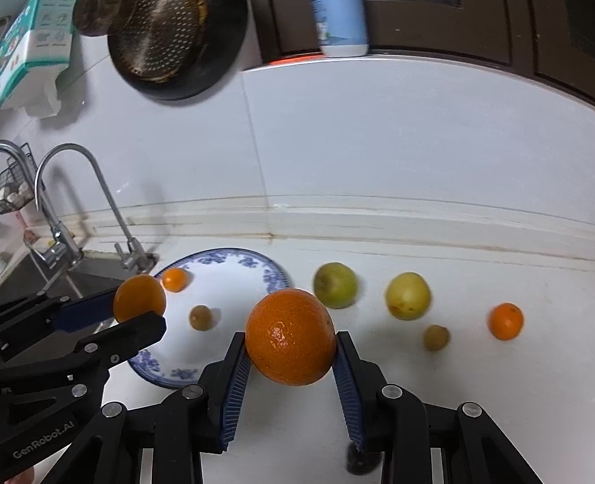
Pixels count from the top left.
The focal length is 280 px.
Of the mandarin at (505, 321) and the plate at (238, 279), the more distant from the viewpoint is the plate.
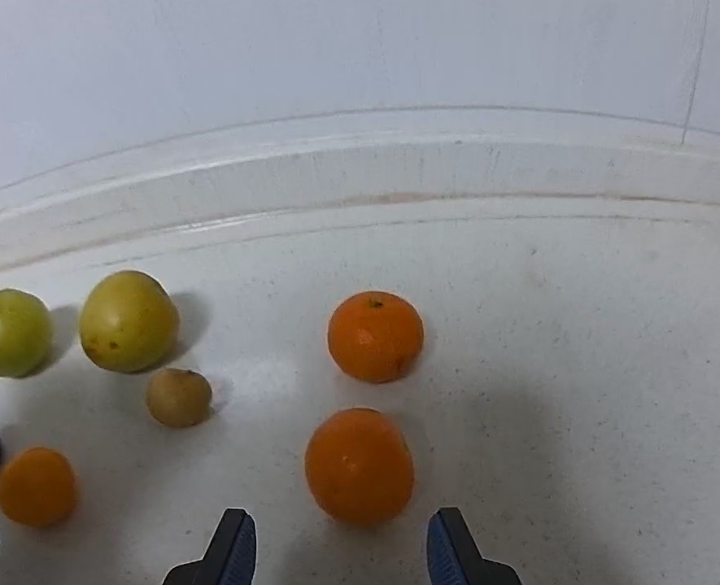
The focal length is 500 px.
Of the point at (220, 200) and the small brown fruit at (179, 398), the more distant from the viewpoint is the point at (220, 200).
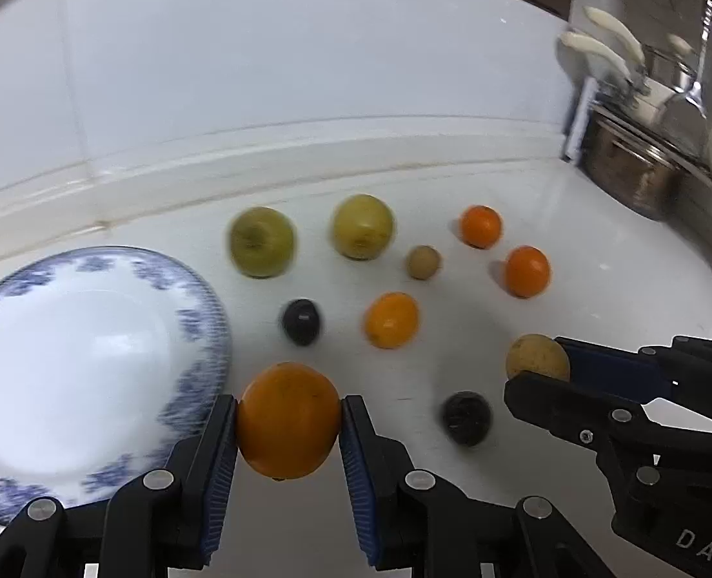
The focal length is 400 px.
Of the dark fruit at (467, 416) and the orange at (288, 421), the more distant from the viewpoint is the dark fruit.
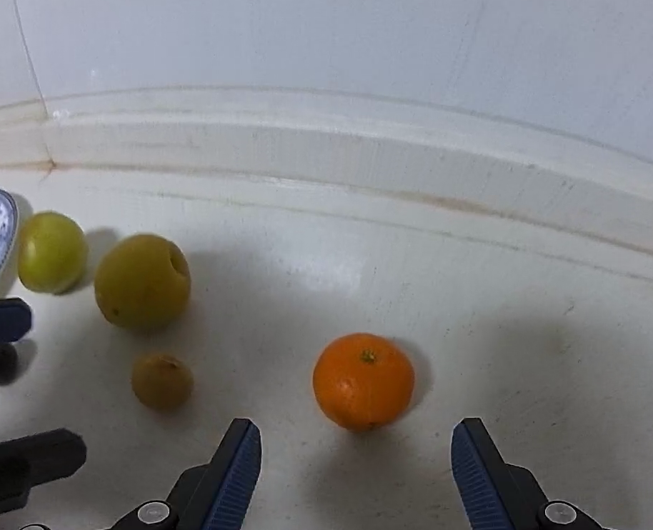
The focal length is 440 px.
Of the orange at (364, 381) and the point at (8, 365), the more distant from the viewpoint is the point at (8, 365).
